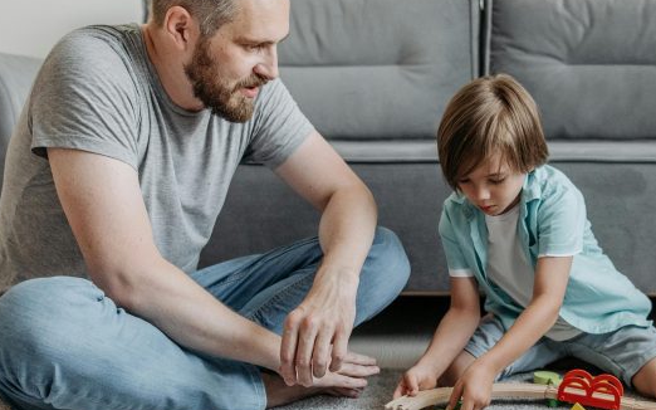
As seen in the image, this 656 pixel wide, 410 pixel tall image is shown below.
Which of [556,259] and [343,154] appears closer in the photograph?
[556,259]

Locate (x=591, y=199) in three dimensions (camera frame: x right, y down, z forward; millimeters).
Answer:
(520, -12, 1888)

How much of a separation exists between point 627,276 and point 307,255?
67cm

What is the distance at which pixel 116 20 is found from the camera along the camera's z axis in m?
3.01

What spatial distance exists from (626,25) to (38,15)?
1.74 metres

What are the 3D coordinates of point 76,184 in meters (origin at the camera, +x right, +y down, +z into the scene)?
(-0.32, -0.03, 1.31)

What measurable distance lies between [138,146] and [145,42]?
16cm

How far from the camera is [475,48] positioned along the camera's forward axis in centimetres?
261

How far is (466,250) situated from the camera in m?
1.64

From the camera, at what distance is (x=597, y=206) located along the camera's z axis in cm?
188

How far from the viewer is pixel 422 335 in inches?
82.1

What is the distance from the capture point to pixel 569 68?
2546 mm

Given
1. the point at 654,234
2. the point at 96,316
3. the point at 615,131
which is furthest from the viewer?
the point at 615,131

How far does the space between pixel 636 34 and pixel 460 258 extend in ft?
3.96

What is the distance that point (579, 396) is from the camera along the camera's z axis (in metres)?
1.40

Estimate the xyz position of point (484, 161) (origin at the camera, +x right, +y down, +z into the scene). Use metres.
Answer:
(0.23, -0.07, 1.45)

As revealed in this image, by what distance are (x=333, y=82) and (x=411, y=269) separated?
2.58 ft

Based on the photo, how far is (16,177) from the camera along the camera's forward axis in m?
1.48

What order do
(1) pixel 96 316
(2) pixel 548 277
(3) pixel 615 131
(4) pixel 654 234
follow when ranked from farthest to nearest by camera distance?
(3) pixel 615 131 → (4) pixel 654 234 → (2) pixel 548 277 → (1) pixel 96 316

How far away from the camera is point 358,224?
152cm

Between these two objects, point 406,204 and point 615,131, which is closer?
point 406,204

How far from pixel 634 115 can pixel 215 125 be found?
1.36 metres

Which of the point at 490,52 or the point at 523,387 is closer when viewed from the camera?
the point at 523,387
